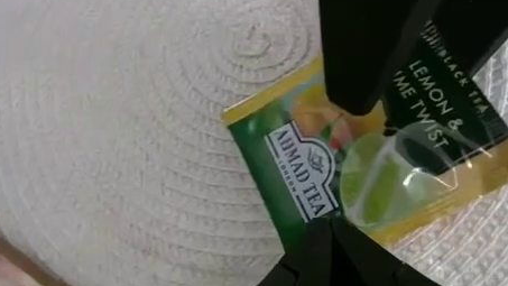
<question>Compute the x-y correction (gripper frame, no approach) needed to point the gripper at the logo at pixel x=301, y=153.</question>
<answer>The gripper should go 0.4 inches to the left and 0.9 inches up.</answer>
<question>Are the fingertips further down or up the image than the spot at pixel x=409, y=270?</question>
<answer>The fingertips are further up in the image.</answer>
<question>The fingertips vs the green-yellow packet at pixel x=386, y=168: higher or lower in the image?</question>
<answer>The fingertips are lower in the image.</answer>
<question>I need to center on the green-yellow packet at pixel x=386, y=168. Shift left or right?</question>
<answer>Should be right.</answer>
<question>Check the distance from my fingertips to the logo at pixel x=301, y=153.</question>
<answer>About 1.0 inches.</answer>
